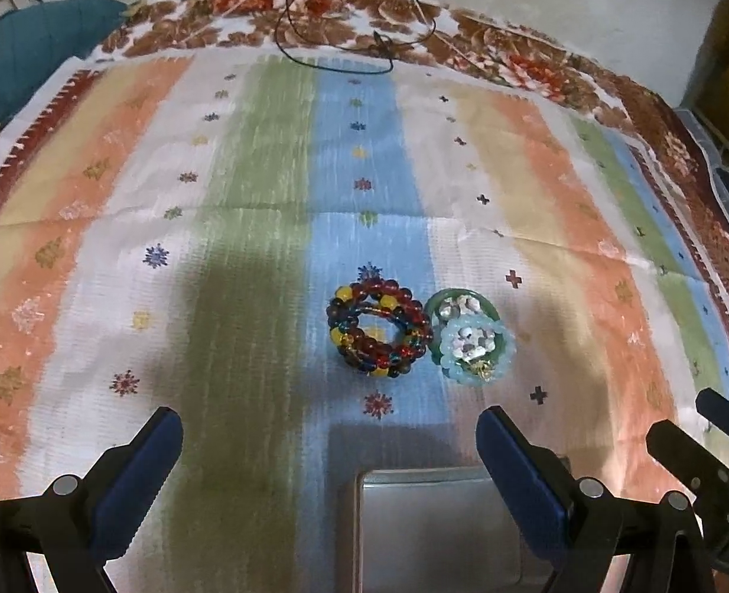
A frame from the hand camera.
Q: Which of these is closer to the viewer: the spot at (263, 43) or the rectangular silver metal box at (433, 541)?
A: rectangular silver metal box at (433, 541)
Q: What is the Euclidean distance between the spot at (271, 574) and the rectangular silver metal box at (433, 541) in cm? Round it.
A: 11
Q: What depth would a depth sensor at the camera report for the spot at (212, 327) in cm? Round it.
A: 26
